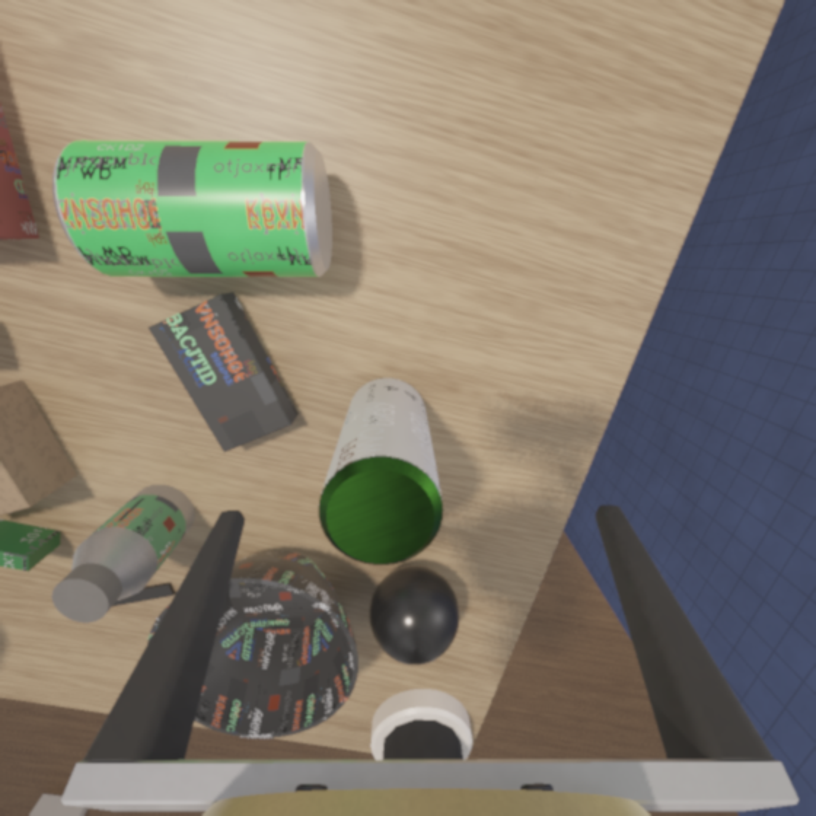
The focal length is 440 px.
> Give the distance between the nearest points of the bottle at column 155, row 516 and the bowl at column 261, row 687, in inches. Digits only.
0.7
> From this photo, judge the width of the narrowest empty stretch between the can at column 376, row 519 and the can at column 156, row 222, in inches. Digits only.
2.9
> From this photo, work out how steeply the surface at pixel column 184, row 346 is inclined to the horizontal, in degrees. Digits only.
0
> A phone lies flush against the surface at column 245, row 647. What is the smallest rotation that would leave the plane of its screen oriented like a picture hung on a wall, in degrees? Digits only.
28
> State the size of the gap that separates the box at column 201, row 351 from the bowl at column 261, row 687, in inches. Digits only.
3.0
